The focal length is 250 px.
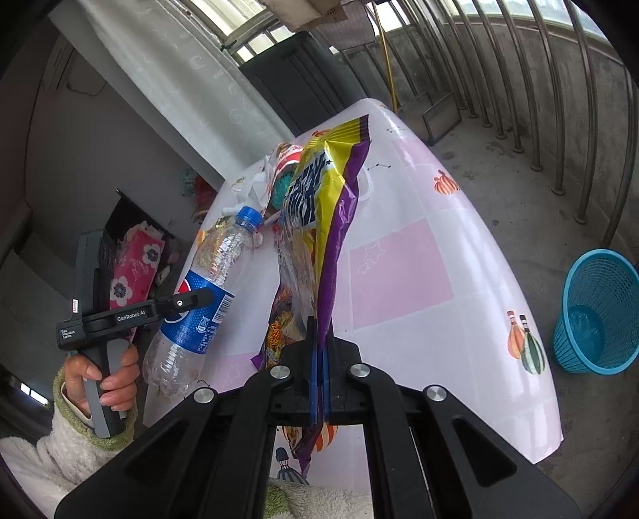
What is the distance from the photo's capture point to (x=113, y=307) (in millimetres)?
1481

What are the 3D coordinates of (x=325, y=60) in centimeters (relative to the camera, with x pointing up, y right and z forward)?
(81.7, 3.2, 73.8)

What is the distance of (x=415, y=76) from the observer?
3.822ft

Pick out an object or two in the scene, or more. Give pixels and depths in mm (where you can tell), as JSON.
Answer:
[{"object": "basket", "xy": [599, 311]}, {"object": "desk", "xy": [419, 280], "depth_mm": 210}, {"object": "floor", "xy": [519, 192], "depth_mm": 644}]

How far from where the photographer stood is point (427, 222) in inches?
9.44

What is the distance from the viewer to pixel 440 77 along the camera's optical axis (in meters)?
1.086

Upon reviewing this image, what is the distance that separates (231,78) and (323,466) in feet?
3.671

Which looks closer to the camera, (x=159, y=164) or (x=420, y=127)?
(x=420, y=127)

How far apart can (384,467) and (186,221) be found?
7.859 ft

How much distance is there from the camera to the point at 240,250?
27.6cm

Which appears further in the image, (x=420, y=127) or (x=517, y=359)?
(x=420, y=127)

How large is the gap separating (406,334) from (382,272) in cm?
7.1

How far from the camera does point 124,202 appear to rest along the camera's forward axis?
180.8 cm

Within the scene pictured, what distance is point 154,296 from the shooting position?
6.688ft

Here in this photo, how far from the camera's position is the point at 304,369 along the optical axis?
0.083 m

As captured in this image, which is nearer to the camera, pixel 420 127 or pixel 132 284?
pixel 420 127

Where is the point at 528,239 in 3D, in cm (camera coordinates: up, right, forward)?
(7.8, 65.4, 55.5)

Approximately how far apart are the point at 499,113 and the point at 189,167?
175.8 cm
